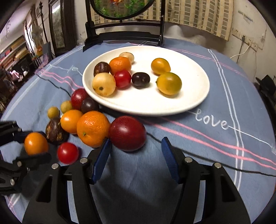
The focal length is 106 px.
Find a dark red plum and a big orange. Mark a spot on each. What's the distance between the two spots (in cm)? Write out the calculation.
Dark red plum: pixel (128, 133), depth ≈ 10.2 cm
Big orange: pixel (93, 131), depth ≈ 10.8 cm
Gap across the image ≈ 3.9 cm
Depth gap = 10.8 - 10.2 = 0.6 cm
Distance = √(gap across the image² + depth gap²) = √(3.9² + 0.6²) = 3.9 cm
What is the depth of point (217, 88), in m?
0.186
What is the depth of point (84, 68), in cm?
25.9
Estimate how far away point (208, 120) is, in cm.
14.1
